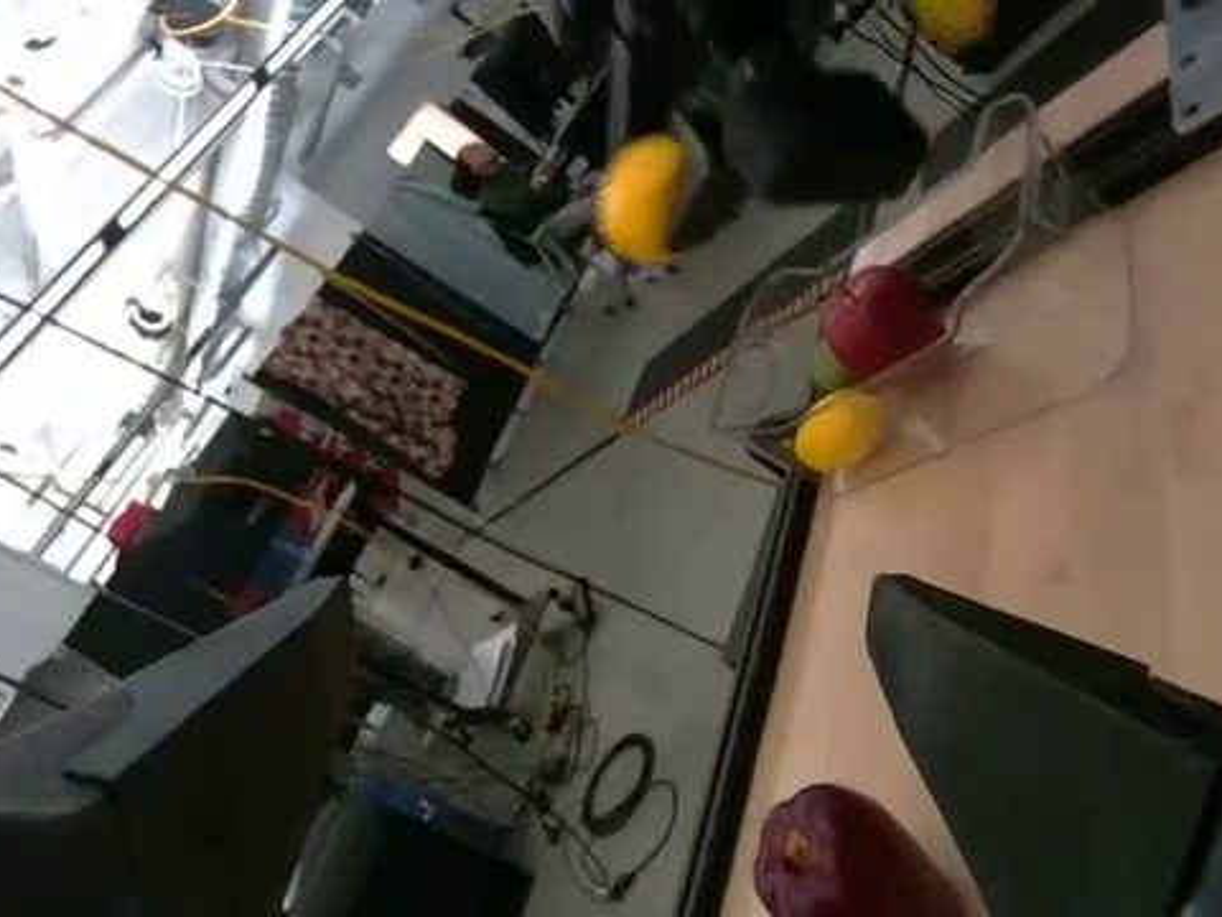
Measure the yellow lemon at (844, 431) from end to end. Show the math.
Physical span ≈ 5.8 cm
Edge pixels: (798, 431), (882, 431)
Apparent span = 882 - 798 = 84 px
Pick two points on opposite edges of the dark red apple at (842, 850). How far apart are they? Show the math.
Physical span ≈ 6.8 cm
Edge pixels: (759, 850), (922, 850)
Apparent span = 922 - 759 = 163 px
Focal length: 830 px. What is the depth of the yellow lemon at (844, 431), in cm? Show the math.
Depth = focal length · physical span / apparent span = 830 · 5.8 / 84 = 57.3 cm
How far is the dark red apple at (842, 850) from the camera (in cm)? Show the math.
Depth = focal length · physical span / apparent span = 830 · 6.8 / 163 = 34.6 cm
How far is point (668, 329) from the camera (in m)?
4.165
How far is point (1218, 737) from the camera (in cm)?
6.1
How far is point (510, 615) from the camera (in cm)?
338.6
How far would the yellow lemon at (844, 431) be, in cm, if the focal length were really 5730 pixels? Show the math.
Depth = focal length · physical span / apparent span = 5730 · 5.8 / 84 = 395.6 cm
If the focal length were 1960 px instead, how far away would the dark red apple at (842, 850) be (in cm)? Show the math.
Depth = focal length · physical span / apparent span = 1960 · 6.8 / 163 = 81.8 cm
